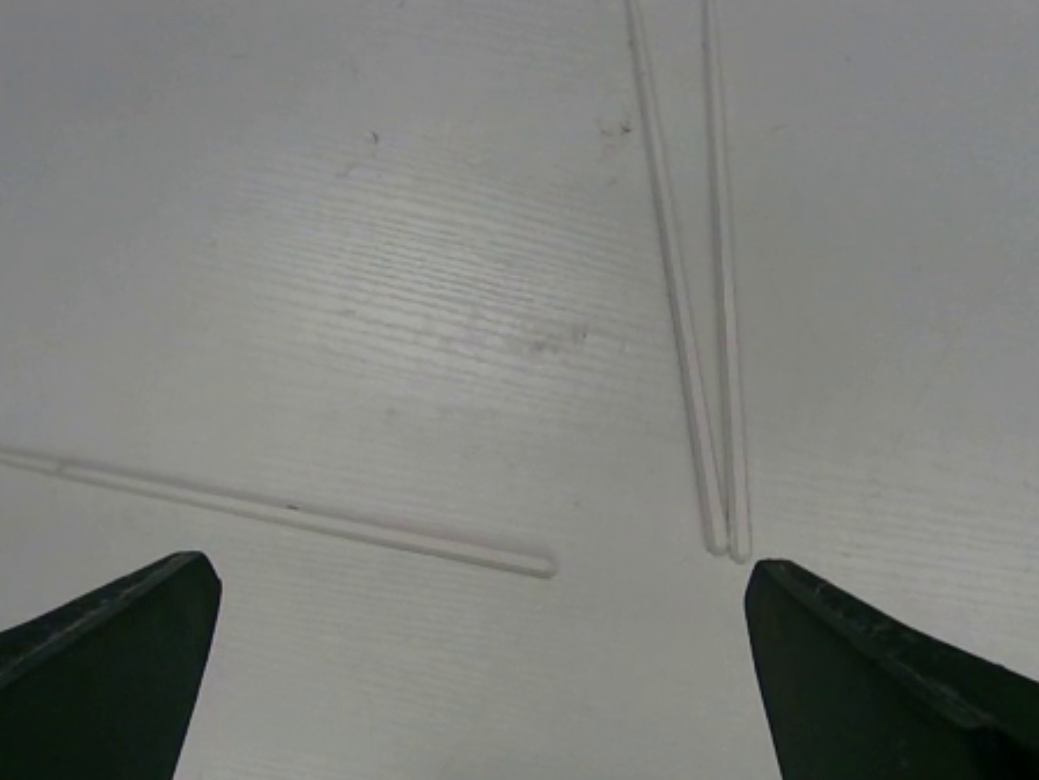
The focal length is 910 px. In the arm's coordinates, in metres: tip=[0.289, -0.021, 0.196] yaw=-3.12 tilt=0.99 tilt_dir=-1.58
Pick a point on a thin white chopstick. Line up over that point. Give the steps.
Thin white chopstick: at (366, 528)
Going straight down, the gripper lands at: (474, 575)
Offset right in the image ≈ -0.039 m
Offset up in the image ≈ 0.017 m
Image right, in the arm's axes = (cos(yaw), sin(yaw)) = (cos(-3.12), sin(-3.12)) = (-1.000, -0.022)
Image up, in the arm's axes = (-sin(yaw), cos(yaw)) = (0.022, -1.000)
Move = offset right × image right + offset up × image up = -0.039 × (-1.000, -0.022) + 0.017 × (0.022, -1.000) = (0.039, -0.016) m
Goal = tip + move = (0.289, -0.021) + (0.039, -0.016) = (0.328, -0.037) m
Length of the move = √(0.039² + (-0.016)²) = 0.042 m
Lined up before the move (within 0.02 m)? 0.042 ≥ 0.02, so no
